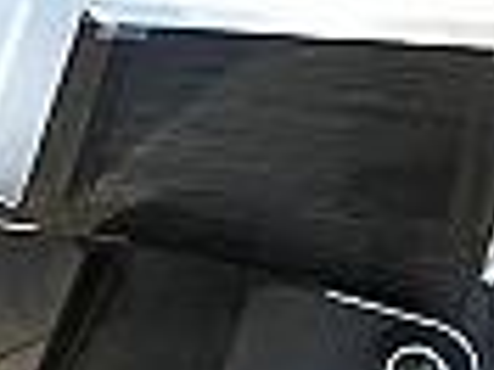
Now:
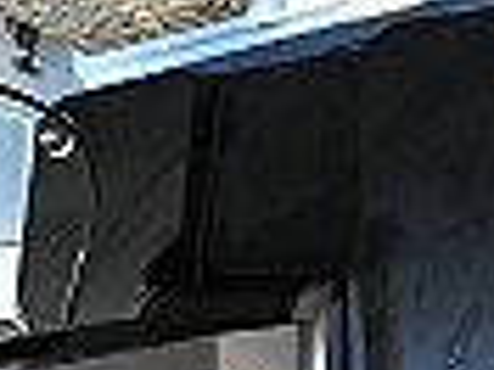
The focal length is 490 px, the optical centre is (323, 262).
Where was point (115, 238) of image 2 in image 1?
out of view
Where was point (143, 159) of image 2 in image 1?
[8, 318]
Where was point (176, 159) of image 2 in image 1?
[41, 332]
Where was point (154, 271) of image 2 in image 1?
out of view
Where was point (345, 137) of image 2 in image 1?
[211, 362]
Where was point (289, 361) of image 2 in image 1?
out of view
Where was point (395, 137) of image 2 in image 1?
out of view
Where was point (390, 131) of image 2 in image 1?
out of view
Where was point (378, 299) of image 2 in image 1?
out of view
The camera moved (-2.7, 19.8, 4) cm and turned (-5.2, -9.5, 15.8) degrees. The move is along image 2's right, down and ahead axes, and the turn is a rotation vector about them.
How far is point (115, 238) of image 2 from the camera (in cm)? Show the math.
Same point in image 1: out of view, so can't triangulate
Estimated depth ≈ 52.5 cm
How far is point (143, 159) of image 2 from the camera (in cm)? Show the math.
Same point in image 1: (8, 318)
Lens distortion: small
With the camera's turn undone = (8, 318) rotated by (5.2, 9.5, -15.8) degrees = (133, 336)
Shift in y = 336 − 159 = 177 px
Pixels from centre = 336 − 262 = 74 px
Depth = (focal length × move down − pixels from centre × move ahead) ÷ shift = (490 × 19.8 − 74 × 4) ÷ 177 = (9702 − 296) ÷ 177 = 9406 ÷ 177 = 53.1 cm
